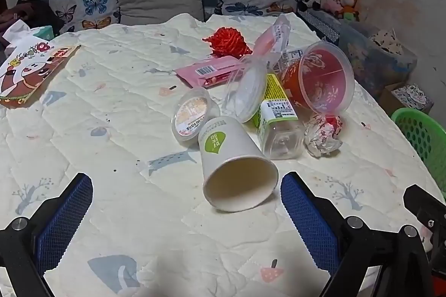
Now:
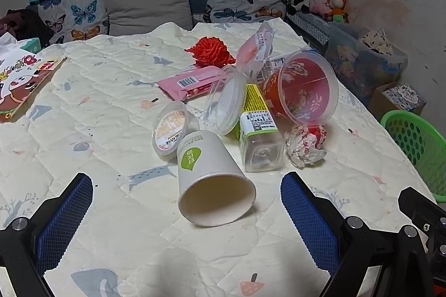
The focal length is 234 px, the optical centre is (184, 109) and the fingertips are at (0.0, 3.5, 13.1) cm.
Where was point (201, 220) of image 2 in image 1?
[223, 205]
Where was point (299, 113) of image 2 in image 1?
[316, 104]
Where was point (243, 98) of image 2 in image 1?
[263, 87]
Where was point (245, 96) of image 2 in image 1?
[265, 85]
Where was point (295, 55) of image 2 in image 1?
[314, 46]
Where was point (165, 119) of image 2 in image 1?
[185, 105]
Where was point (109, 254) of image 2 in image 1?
[128, 240]
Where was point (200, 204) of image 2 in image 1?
[223, 188]
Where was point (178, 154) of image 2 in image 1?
[200, 139]
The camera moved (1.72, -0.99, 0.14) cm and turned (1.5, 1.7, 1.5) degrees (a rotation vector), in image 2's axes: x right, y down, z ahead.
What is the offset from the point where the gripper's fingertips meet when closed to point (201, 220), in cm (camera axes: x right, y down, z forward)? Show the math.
In image 1: (223, 205)
Lens distortion: too large to triangulate
Estimated depth ≈ 20.6 cm
Right of the camera ≈ 1.6 cm
Down from the camera ≈ 10.7 cm
Offset = (right, down, depth) - fingertips = (1.6, 10.7, 20.6) - (0.0, 3.5, 13.1) = (1.6, 7.2, 7.5) cm
Between the fingers? no
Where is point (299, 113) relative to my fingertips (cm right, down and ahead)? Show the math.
In image 1: (316, 104)
Lens distortion: too large to triangulate
Estimated depth ≈ 29.4 cm
Right of the camera ≈ 15.8 cm
Down from the camera ≈ 0.6 cm
Offset = (right, down, depth) - fingertips = (15.8, 0.6, 29.4) - (0.0, 3.5, 13.1) = (15.8, -2.9, 16.3) cm
Between the fingers? no
